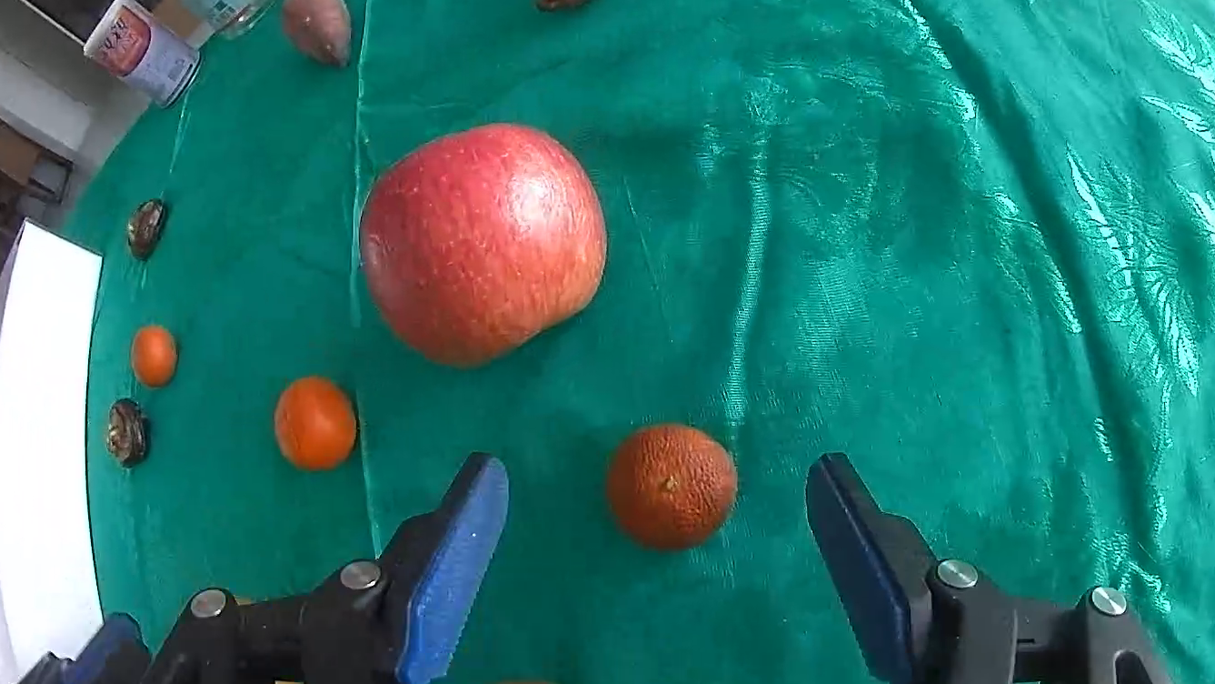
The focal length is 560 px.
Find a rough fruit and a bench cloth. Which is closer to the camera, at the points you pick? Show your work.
Rough fruit: pixel (670, 486), depth ≈ 12.4 cm
Bench cloth: pixel (961, 131), depth ≈ 15.1 cm
Comparison: 12.4 < 15.1
Answer: rough fruit
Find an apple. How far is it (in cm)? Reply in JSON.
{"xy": [482, 244], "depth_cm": 12.2}
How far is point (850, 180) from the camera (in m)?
0.16
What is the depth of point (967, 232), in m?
0.14
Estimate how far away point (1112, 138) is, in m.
0.14
